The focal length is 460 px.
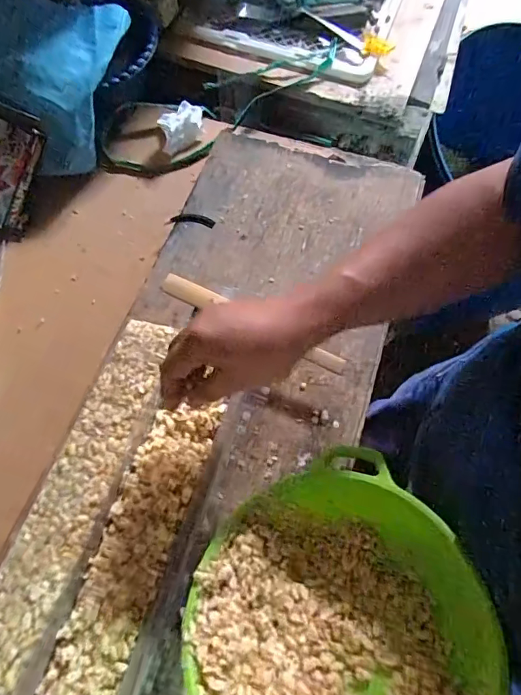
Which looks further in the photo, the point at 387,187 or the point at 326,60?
the point at 326,60

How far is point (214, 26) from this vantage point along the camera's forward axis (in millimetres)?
711

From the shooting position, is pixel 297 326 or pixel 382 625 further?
pixel 382 625

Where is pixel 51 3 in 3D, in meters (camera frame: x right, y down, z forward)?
(-0.299, -0.489, 0.586)

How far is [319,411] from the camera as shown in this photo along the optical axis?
1.690ft

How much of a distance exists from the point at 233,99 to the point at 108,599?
70.2cm

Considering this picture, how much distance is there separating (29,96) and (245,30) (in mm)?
375

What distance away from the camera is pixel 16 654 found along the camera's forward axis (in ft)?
1.370

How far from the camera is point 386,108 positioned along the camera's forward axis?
676 millimetres

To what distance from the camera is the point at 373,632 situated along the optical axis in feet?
1.314

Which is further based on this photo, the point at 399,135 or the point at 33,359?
the point at 399,135

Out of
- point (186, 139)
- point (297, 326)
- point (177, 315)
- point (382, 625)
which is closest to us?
point (297, 326)

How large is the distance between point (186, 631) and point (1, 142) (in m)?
0.614

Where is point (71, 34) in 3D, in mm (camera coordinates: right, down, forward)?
(-262, -434, 577)

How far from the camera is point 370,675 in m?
0.388

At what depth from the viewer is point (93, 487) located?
1.502ft

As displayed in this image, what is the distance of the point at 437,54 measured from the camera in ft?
2.532

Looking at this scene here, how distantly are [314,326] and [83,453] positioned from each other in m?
0.271

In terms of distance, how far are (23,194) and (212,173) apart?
0.263 metres

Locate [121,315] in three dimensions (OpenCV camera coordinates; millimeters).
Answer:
(-183, -44, 600)

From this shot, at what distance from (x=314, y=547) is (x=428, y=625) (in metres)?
0.102

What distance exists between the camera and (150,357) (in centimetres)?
50.1

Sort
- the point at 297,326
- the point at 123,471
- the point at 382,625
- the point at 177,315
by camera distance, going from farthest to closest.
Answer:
the point at 177,315 > the point at 123,471 > the point at 382,625 > the point at 297,326
